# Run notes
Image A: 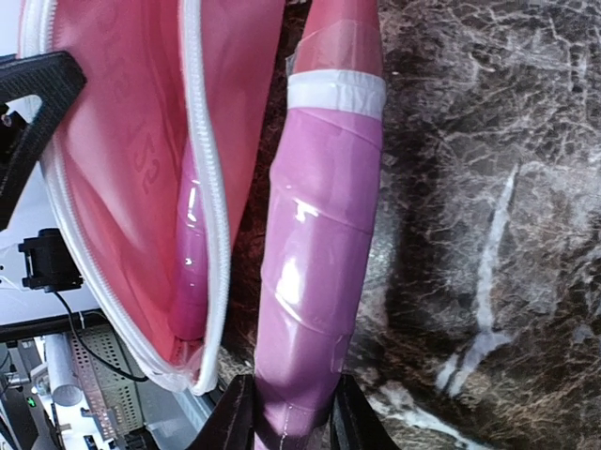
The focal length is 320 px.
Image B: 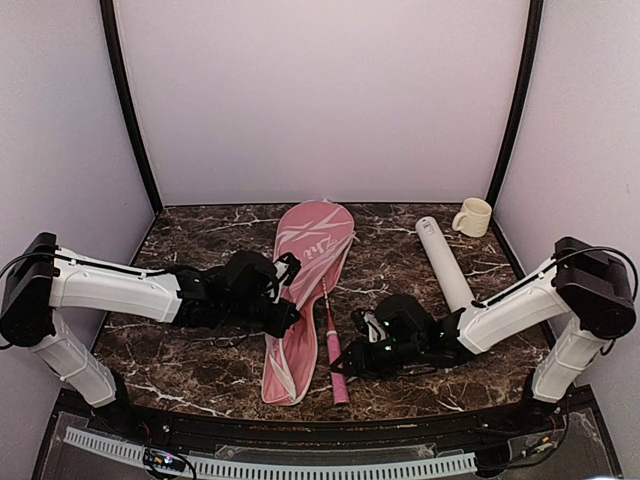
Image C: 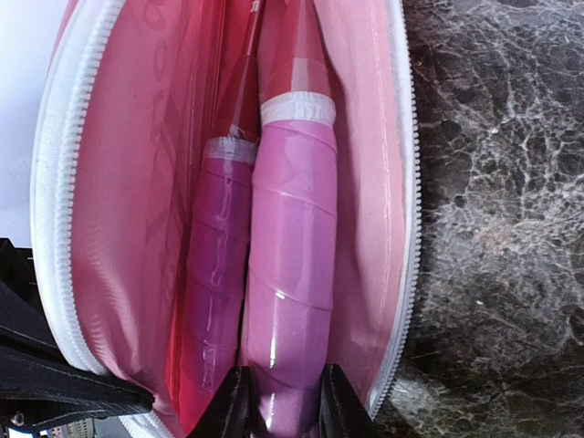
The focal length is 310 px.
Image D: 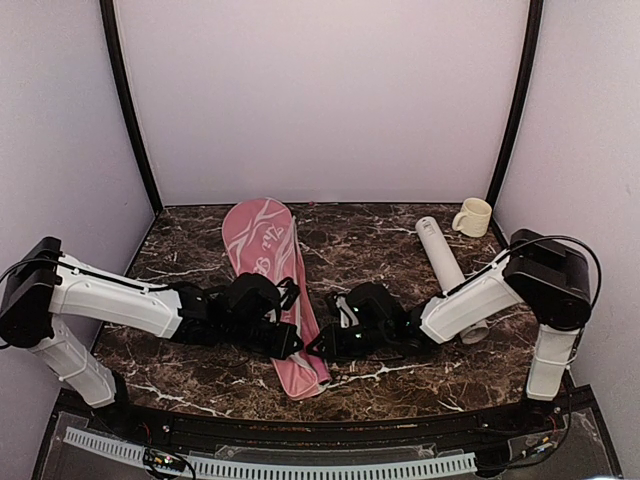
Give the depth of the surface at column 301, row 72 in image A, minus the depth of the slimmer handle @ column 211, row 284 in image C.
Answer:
-0.028 m
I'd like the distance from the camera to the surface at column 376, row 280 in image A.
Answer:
0.105 m
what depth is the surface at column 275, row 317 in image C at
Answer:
0.081 m
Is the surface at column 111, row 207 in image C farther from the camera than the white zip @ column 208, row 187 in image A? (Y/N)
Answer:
N
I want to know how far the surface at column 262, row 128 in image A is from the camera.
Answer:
0.143 m
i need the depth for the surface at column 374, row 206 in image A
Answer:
0.070 m
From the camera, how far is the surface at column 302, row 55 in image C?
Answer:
0.082 m
